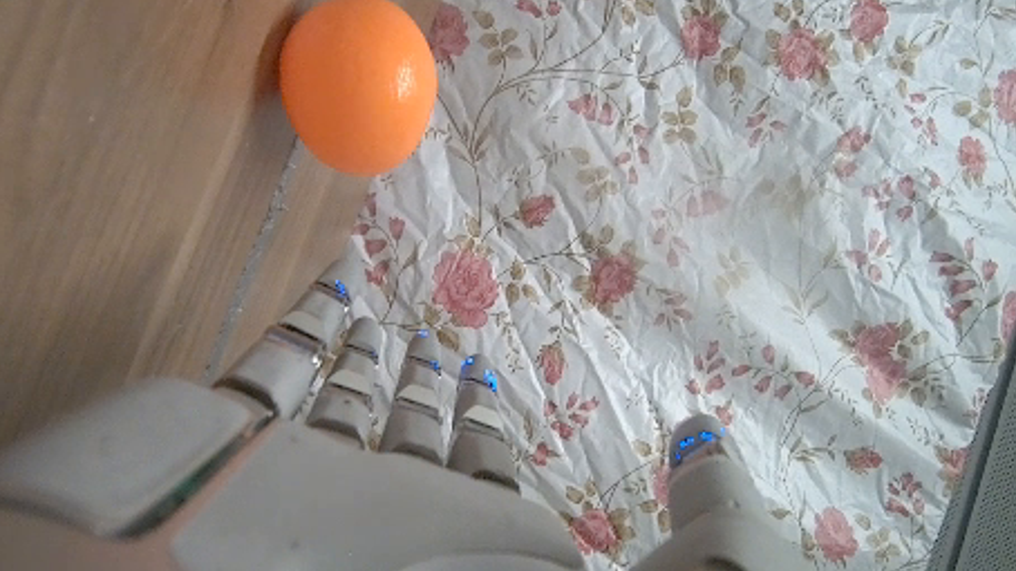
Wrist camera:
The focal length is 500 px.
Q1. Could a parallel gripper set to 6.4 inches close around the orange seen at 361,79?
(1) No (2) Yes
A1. 2

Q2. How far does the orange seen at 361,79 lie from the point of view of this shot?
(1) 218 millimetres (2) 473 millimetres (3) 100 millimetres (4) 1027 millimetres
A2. 1

